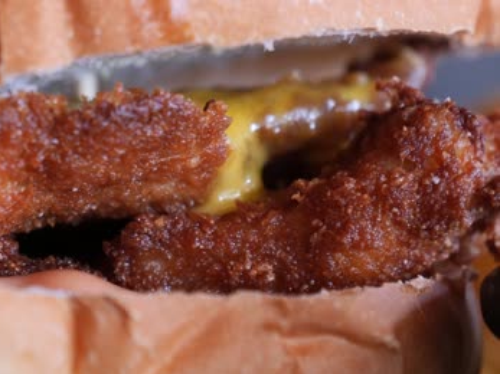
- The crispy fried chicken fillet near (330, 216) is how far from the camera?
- 7.7 in
